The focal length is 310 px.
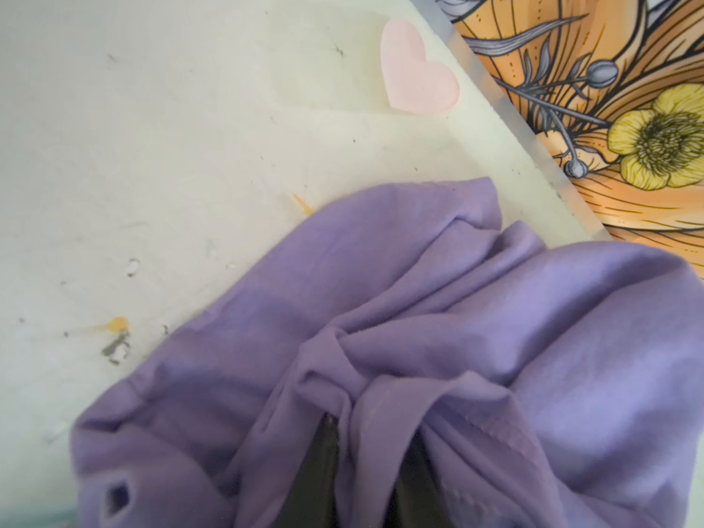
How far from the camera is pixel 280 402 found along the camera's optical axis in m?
0.10

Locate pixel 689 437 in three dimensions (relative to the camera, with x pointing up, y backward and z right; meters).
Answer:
(-0.047, -0.090, 0.099)

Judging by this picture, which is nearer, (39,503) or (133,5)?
(39,503)

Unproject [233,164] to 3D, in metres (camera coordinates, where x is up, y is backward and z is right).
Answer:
(0.036, -0.121, -0.045)

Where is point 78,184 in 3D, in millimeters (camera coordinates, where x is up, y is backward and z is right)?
(24, -103, -87)

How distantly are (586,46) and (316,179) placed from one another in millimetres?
170

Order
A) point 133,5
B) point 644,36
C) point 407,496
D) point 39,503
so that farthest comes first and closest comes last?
point 644,36 → point 133,5 → point 39,503 → point 407,496

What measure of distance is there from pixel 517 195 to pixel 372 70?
10.4 cm

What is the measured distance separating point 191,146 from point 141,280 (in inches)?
1.88

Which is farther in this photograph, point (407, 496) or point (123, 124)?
point (123, 124)

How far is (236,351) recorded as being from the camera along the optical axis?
0.342 ft

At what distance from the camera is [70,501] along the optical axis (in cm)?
9.5

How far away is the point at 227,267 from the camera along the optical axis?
0.12 metres

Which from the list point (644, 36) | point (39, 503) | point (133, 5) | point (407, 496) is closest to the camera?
point (407, 496)

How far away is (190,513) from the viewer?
0.09 meters

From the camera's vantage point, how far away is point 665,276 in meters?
0.10

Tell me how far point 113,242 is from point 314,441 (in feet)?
0.28

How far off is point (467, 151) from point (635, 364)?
0.378 ft

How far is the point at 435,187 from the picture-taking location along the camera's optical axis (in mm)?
142

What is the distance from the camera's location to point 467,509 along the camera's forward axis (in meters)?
0.07

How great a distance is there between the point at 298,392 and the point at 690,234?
0.881ft

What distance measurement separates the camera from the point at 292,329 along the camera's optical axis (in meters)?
0.11

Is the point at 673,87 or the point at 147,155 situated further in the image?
the point at 673,87
